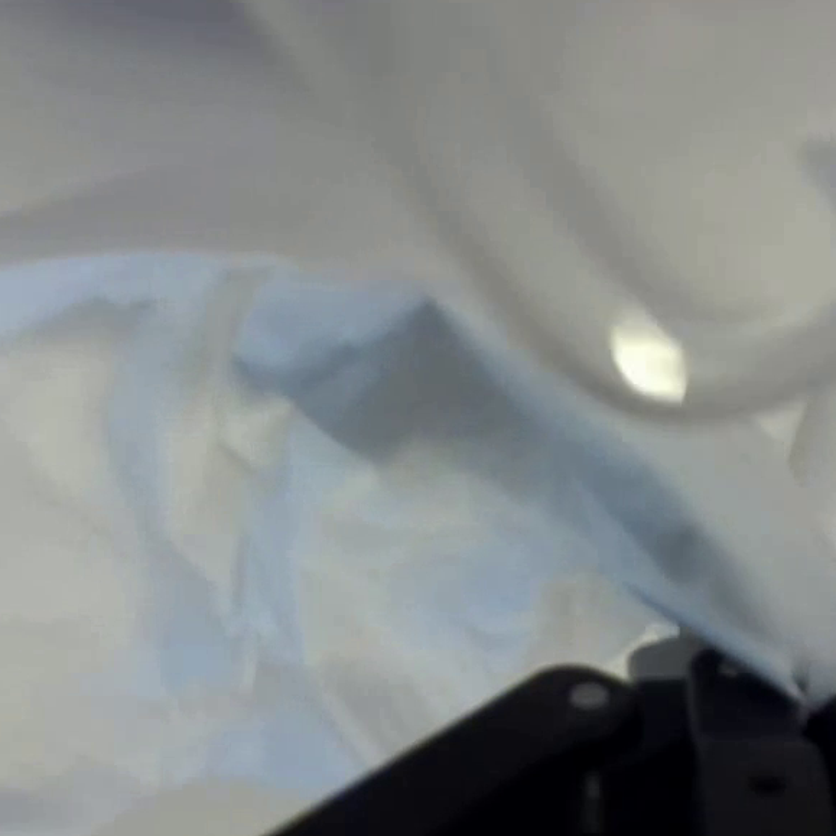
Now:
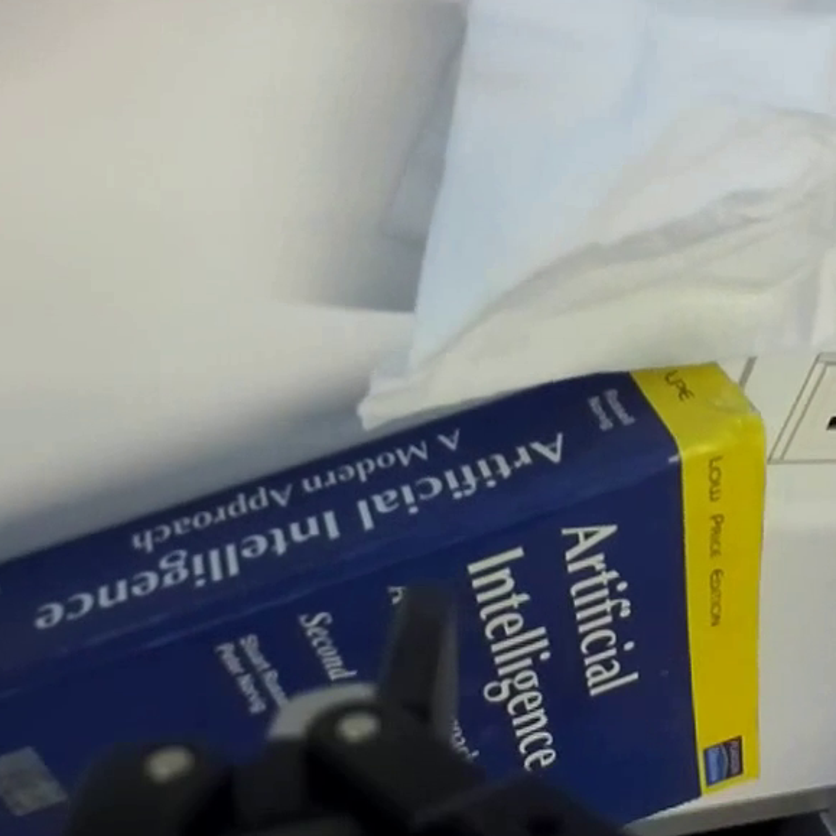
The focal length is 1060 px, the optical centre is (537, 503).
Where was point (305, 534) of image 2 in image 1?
out of view
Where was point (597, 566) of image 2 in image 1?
out of view
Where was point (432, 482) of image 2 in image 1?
out of view
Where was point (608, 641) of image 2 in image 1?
out of view
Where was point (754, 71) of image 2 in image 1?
[304, 646]
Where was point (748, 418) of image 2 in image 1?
out of view
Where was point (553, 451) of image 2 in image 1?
out of view
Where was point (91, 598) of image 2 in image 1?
out of view
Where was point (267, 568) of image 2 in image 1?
out of view
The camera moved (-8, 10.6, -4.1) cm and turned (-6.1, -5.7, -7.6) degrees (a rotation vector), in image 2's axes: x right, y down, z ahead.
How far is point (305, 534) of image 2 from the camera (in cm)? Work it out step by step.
In image 1: out of view, so can't triangulate
Depth ≈ 26.8 cm
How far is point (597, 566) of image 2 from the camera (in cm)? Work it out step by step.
In image 1: out of view, so can't triangulate
Depth ≈ 29.3 cm
